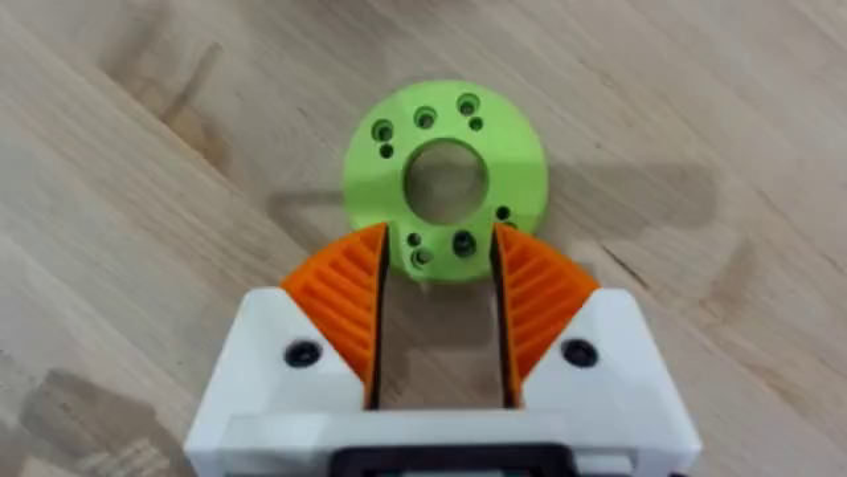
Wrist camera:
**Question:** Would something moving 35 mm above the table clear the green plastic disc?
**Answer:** Yep

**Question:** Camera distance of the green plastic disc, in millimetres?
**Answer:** 213 mm

